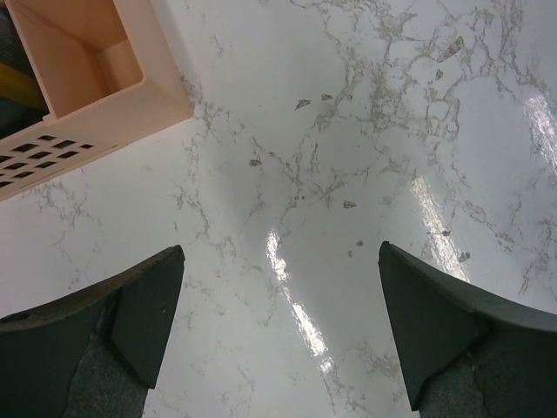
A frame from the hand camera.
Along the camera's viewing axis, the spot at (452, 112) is two hundred seventy-four millimetres out.
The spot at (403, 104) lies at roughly two hundred seventy-six millimetres from the camera.
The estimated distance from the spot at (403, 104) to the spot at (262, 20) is one hundred thirty-six millimetres.
